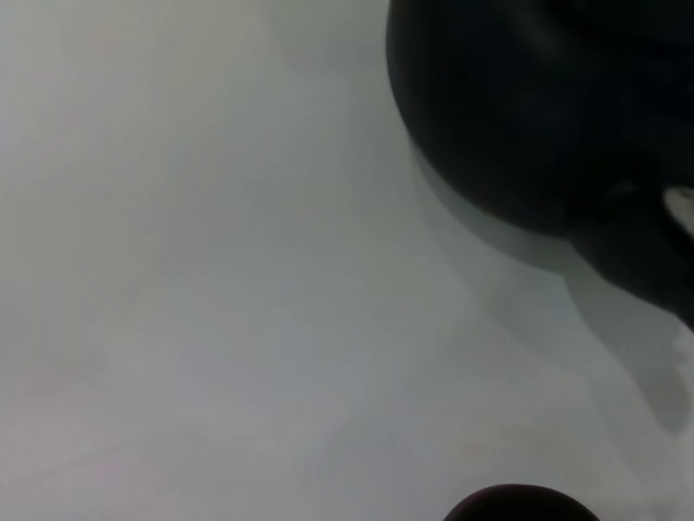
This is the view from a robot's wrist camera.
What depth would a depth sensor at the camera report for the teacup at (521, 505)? 0.209 metres
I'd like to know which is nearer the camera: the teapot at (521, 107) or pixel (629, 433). the teapot at (521, 107)
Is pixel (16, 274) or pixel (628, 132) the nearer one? pixel (628, 132)
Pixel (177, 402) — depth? 0.218 metres
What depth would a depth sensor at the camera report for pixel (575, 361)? 0.231 metres
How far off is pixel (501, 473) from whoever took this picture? 0.217 metres
